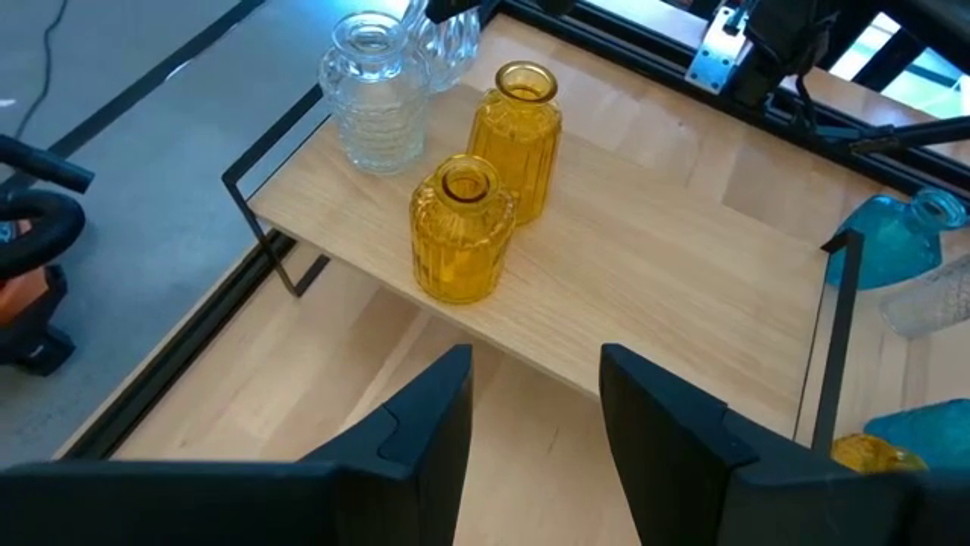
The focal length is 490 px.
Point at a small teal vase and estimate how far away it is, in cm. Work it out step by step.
Location: (901, 226)
Opposite edges: (893, 197), (921, 274)
Size in the image = √((921 − 893)² + (274 − 197)²) = 82 px
True size ≈ 8.1 cm
Distance from the camera = focal length × true size ÷ size in the image = 490 × 8.1 ÷ 82 = 48.4 cm
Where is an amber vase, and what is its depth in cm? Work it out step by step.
Location: (517, 128)
Opposite edges: (471, 131), (557, 150)
Size in the image = √((557 − 471)² + (150 − 131)²) = 88 px
True size ≈ 5.5 cm
Distance from the camera = focal length × true size ÷ size in the image = 490 × 5.5 ÷ 88 = 30.6 cm
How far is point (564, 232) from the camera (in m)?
0.370
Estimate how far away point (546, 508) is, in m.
0.413
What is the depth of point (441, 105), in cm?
41.5
